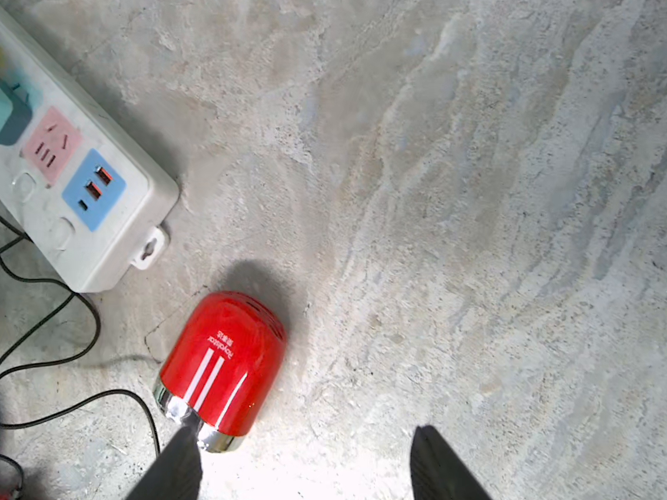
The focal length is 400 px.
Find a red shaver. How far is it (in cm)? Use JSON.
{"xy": [224, 361], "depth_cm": 19.5}
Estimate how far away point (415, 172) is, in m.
0.21
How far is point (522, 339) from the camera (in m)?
0.19
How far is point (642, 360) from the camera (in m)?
0.18
